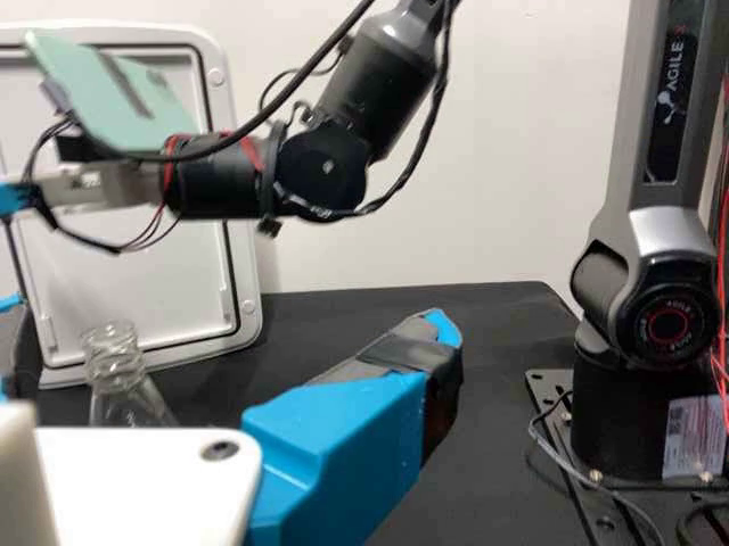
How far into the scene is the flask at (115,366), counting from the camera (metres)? about 0.338 metres
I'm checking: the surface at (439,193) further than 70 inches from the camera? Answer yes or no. no
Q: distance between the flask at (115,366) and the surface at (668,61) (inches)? about 14.7 inches
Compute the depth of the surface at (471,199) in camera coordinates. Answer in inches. about 29.3 inches
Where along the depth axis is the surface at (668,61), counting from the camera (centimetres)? about 27.7 centimetres
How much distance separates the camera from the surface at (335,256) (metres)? about 0.771 metres
